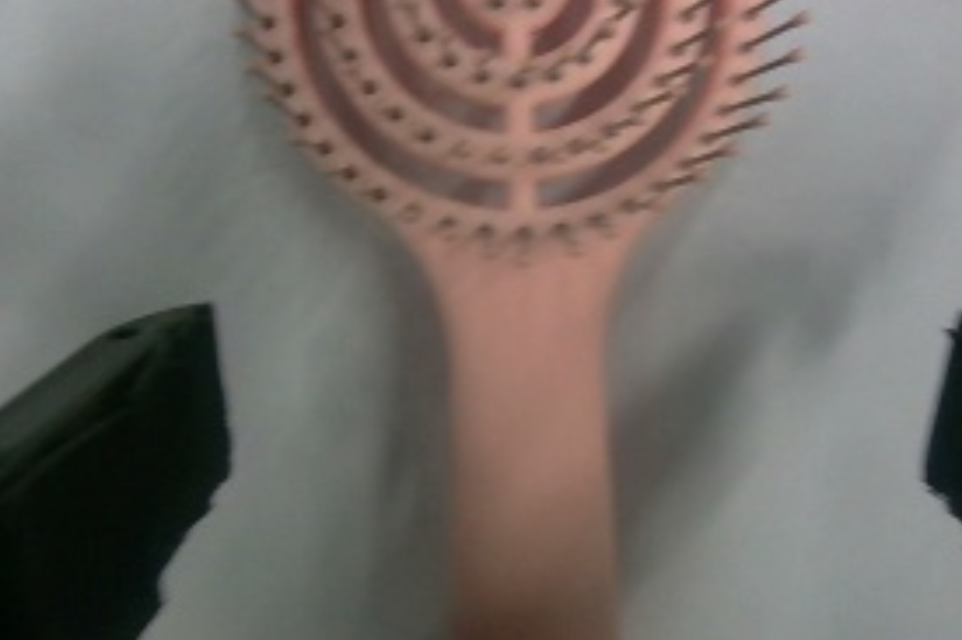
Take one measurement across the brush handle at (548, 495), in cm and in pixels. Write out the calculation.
True span ≈ 2.1 cm
Edge pixels: (454, 497), (611, 494)
Apparent span = √((611 - 454)² + (497 - 494)²) = 157 px
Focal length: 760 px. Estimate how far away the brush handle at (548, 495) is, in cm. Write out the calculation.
Depth = focal length × true span / apparent span = 760 × 2.1 / 157 = 10.2 cm
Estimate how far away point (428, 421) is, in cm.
12.2
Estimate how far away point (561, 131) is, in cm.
9.8
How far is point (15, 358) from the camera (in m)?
0.12
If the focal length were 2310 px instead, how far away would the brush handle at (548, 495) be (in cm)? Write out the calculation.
Depth = focal length × true span / apparent span = 2310 × 2.1 / 157 = 30.9 cm
